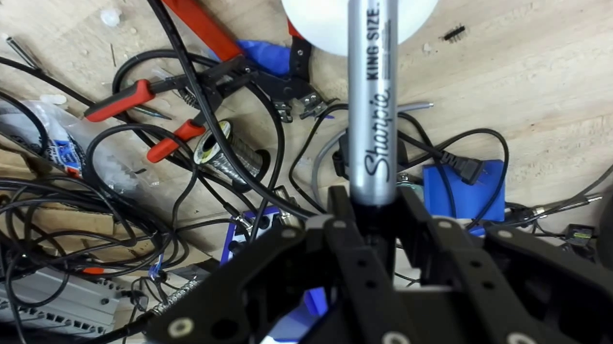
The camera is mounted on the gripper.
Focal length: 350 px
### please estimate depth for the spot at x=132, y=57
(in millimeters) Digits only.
298

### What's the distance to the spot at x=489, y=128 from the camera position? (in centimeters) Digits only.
33.3

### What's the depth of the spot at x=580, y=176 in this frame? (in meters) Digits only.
0.379

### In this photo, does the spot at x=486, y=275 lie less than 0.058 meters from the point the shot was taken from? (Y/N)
N

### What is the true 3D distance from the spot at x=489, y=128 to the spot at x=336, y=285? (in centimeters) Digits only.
29.7

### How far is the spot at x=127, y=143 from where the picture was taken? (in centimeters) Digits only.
37.4

